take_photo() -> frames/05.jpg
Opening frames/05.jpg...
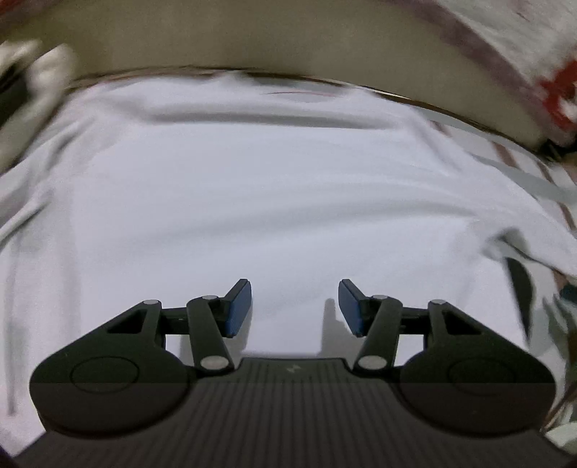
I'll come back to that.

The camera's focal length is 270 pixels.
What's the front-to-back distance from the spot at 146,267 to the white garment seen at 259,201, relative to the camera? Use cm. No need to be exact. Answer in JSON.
{"answer_cm": 5}
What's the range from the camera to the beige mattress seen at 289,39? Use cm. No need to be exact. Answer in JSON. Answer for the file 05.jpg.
{"answer_cm": 34}
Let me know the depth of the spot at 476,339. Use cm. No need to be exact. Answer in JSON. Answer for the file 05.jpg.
{"answer_cm": 6}
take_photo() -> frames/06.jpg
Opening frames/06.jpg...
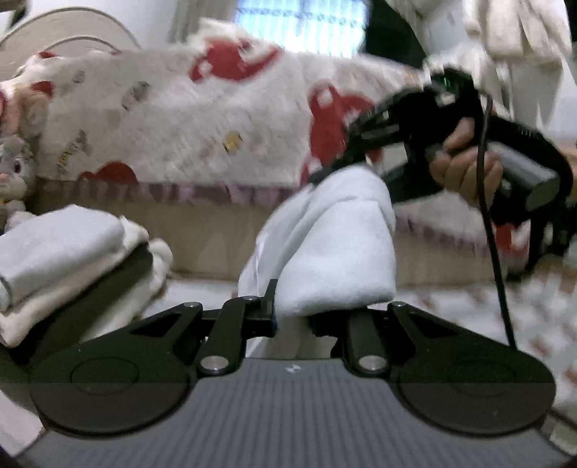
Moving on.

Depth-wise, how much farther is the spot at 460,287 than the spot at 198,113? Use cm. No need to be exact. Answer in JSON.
{"answer_cm": 16}
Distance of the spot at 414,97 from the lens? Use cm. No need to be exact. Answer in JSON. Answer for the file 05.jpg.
{"answer_cm": 44}
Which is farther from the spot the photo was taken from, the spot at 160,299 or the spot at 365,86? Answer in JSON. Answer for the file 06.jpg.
{"answer": "spot at 365,86"}
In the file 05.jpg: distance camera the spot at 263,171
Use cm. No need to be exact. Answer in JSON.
{"answer_cm": 26}
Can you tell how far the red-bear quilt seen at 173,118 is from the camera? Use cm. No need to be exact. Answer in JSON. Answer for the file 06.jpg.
{"answer_cm": 52}
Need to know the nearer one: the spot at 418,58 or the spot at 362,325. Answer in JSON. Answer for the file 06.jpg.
{"answer": "spot at 362,325"}
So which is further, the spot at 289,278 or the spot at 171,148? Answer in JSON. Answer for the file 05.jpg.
{"answer": "spot at 171,148"}
